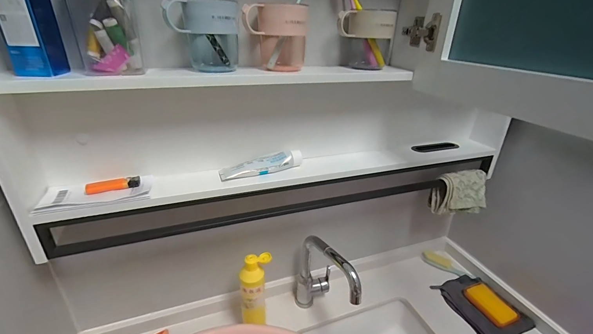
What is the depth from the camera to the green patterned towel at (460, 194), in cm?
76.7
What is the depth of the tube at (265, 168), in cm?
58.6
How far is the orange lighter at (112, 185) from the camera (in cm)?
50.8
